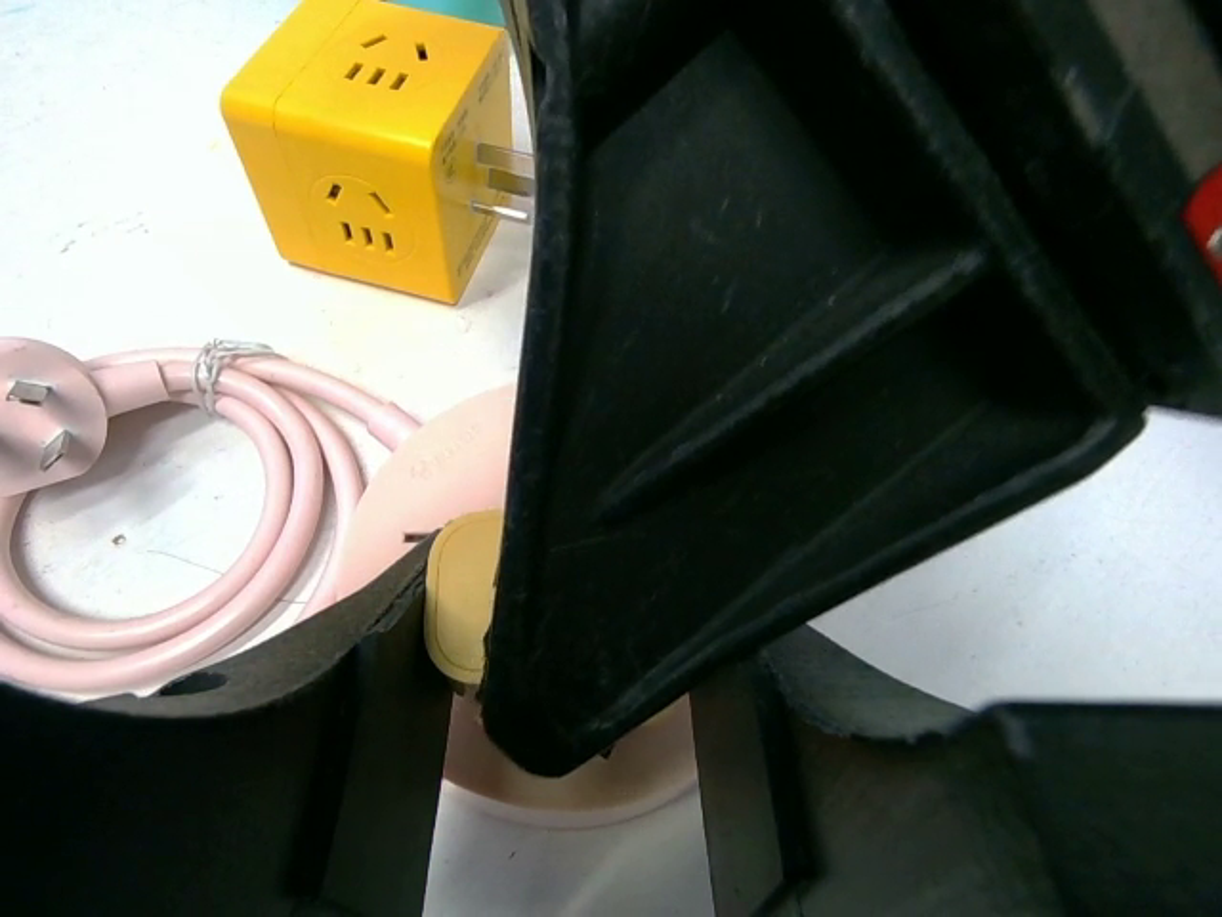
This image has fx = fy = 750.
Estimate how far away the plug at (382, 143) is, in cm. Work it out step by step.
Physical size ≈ 6.6 cm
Endpoints: (222, 105), (480, 167)
Size in the image = √((480 - 222)² + (167 - 105)²) = 265 px
Depth = focal length × physical size / size in the image = 750 × 6.6 / 265 = 18.7 cm
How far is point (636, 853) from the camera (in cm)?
16.0
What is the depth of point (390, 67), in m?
0.197
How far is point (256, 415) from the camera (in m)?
0.207
